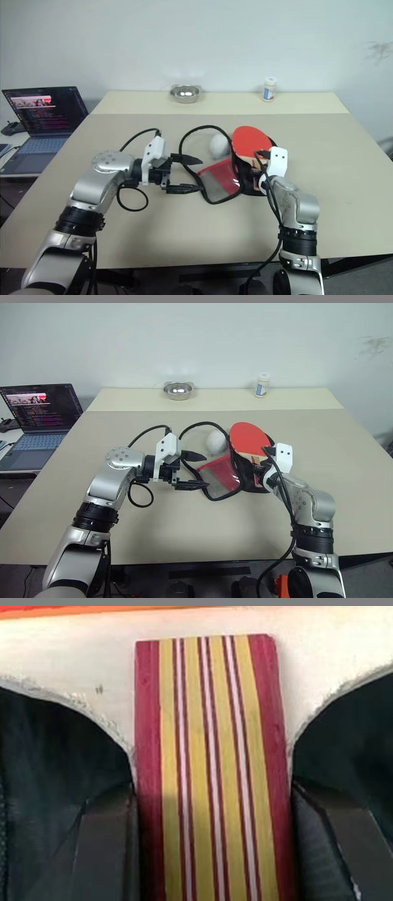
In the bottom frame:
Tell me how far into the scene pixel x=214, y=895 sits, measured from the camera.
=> ~7.8 centimetres.
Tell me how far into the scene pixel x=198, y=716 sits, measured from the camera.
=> ~9.2 centimetres.
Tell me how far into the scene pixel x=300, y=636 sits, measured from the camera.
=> ~10.5 centimetres.
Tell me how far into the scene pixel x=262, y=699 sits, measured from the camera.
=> ~9.5 centimetres.
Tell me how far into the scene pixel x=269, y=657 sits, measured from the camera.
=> ~10.0 centimetres.
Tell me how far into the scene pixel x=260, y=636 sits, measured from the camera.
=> ~10.3 centimetres.
